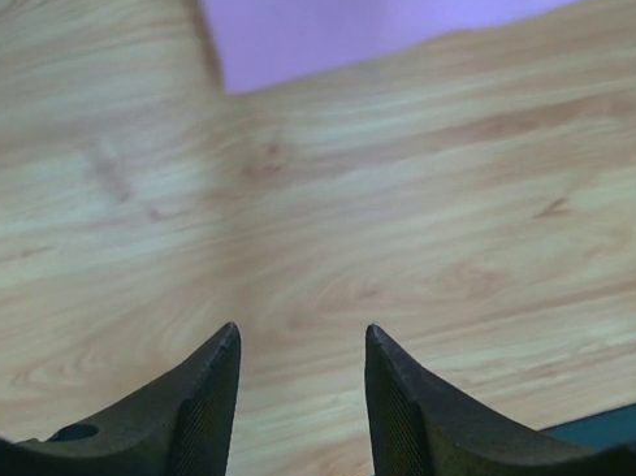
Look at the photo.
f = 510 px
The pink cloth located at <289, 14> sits 186 millimeters from the gripper's fingertips.
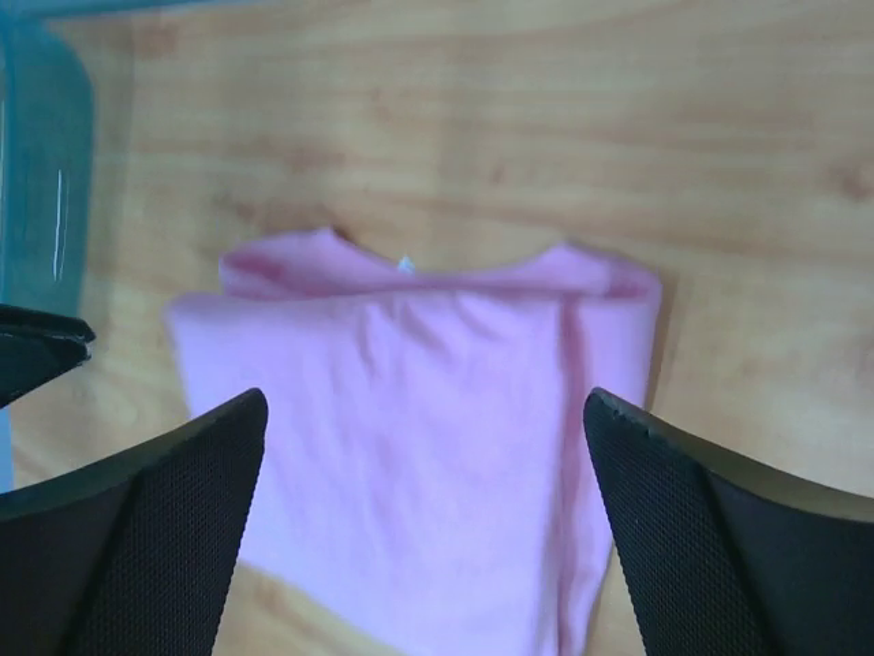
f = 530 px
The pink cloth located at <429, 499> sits 170 millimeters from the gripper's fingertips.
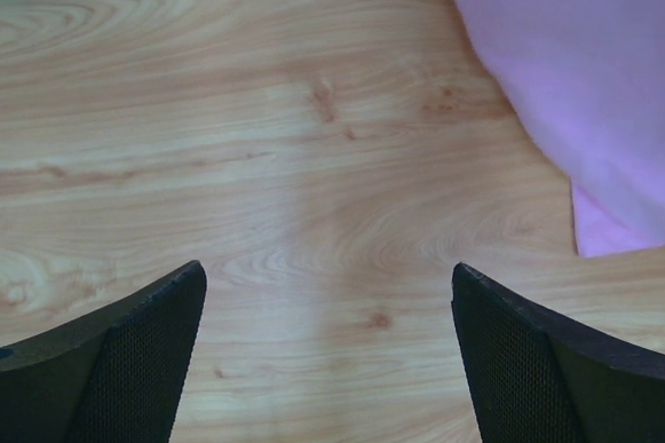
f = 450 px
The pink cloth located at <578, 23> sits 298 millimeters from the gripper's fingertips.
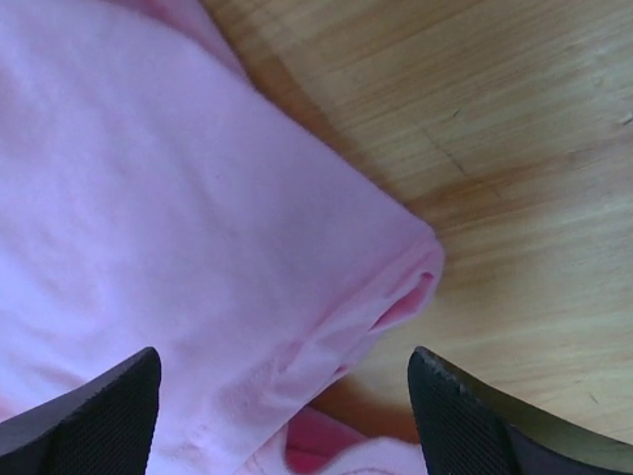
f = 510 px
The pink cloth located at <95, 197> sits 84 millimeters from the gripper's fingertips.
